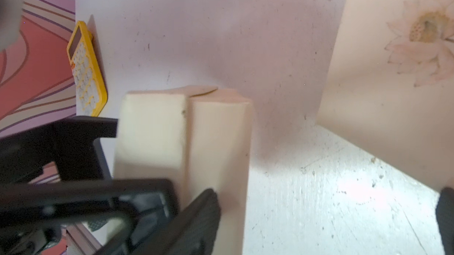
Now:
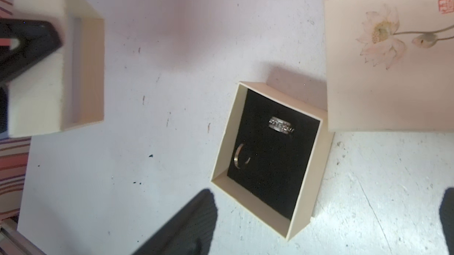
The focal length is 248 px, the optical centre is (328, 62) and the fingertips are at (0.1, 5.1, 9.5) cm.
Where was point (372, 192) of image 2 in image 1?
[424, 228]
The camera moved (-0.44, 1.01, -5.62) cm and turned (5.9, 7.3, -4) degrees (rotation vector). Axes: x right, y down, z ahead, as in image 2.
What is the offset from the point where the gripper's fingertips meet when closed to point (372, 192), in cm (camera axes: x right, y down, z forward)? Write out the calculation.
Same point in image 1: (424, 228)
Lens distortion: small
Without the rotation = (424, 228) rotated by (-5.9, -7.3, 4) degrees = (382, 266)
Shift in y = 266 - 192 = 74 px
Pixels from centre = 266 - 62 = 204 px
Depth = (focal length · move down - pixels from centre · move ahead) / shift = (248 · 1.01 - 204 · (-5.62)) / 74 = (250.48 - (-1146.48)) / 74 = 1396.96 / 74 = 18.9 cm
Right of the camera ≈ 3.4 cm
Down from the camera ≈ 9.3 cm
Offset = (right, down, depth) - fingertips = (3.4, 9.3, 18.9) - (0.1, 5.1, 9.5) = (3.3, 4.2, 9.4) cm
Would the fingertips close on that exact spot? no
